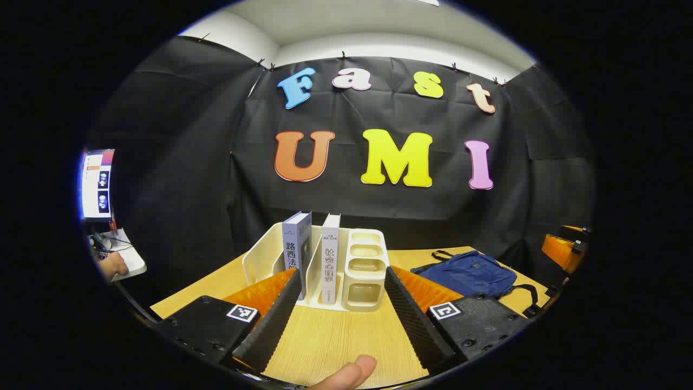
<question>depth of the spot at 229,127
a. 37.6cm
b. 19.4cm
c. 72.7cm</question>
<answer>c. 72.7cm</answer>
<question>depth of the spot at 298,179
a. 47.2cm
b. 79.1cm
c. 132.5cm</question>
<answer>b. 79.1cm</answer>
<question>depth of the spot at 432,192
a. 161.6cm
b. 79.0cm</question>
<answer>b. 79.0cm</answer>
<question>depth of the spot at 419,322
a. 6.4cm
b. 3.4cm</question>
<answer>a. 6.4cm</answer>
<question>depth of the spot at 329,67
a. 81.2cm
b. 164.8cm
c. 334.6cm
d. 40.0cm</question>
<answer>a. 81.2cm</answer>
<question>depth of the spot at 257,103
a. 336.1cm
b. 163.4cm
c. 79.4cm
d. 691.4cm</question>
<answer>c. 79.4cm</answer>
